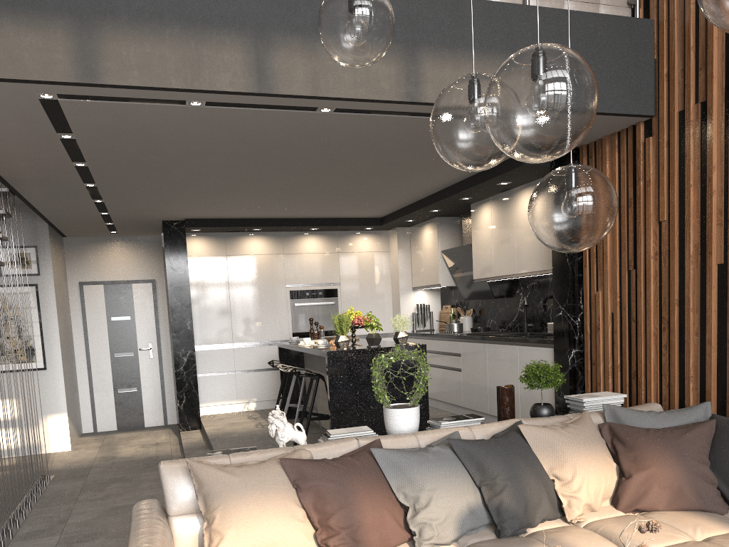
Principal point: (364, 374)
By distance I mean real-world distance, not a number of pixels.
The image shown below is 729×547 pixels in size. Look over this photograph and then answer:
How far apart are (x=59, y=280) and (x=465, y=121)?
24.0 ft

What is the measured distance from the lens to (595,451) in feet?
10.7

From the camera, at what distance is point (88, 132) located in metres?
3.83

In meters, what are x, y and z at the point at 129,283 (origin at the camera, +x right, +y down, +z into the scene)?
(-3.22, -1.26, 8.55)

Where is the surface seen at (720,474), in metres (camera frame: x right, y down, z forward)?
(1.80, 0.50, 3.15)

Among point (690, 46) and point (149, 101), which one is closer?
point (149, 101)

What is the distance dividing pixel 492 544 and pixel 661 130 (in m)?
2.98

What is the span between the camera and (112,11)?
10.0 feet

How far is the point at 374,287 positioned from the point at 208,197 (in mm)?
3025

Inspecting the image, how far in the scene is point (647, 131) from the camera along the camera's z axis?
13.8 feet

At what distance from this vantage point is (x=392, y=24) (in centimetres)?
148

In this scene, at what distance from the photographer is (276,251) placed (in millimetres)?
8099

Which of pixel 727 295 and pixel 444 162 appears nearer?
pixel 727 295

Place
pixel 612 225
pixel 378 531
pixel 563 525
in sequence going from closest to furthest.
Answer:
pixel 612 225, pixel 378 531, pixel 563 525

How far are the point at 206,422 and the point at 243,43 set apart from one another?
497cm

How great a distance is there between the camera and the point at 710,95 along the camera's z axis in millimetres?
3663

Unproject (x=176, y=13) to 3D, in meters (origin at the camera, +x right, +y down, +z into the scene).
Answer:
(-0.95, -1.82, 3.14)

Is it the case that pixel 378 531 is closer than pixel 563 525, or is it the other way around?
pixel 378 531

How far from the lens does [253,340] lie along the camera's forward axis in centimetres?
810

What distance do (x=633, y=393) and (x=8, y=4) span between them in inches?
172

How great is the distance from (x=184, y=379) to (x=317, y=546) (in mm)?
5237

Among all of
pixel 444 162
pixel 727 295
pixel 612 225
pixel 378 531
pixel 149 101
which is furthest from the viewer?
pixel 444 162

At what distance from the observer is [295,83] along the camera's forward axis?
335 cm
